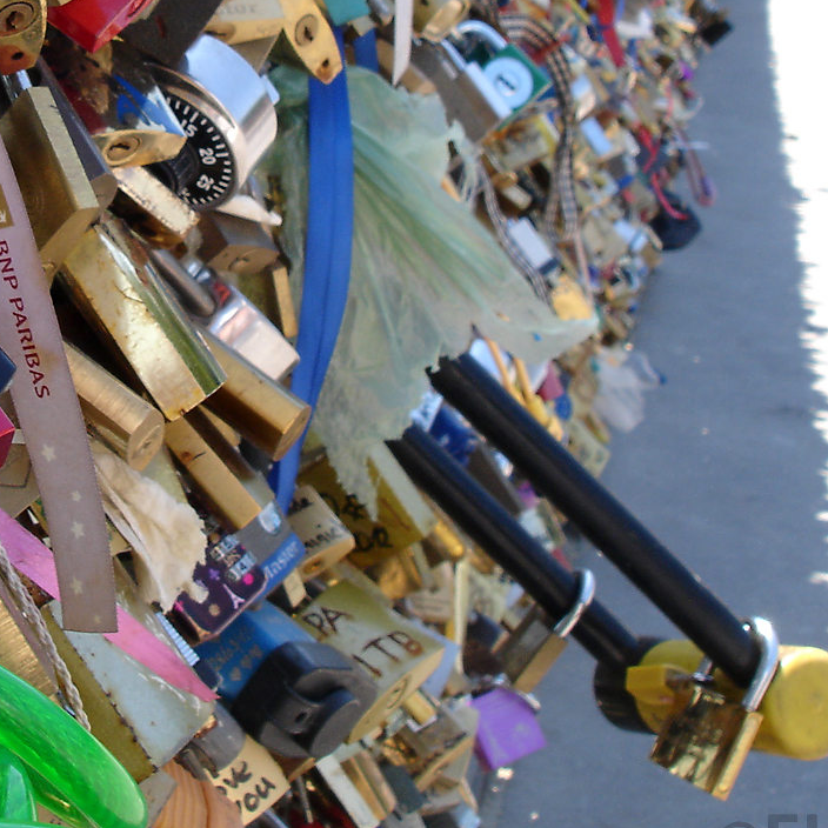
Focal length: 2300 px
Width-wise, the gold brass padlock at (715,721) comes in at 1.7in.
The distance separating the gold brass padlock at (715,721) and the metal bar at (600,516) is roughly 2.8in.
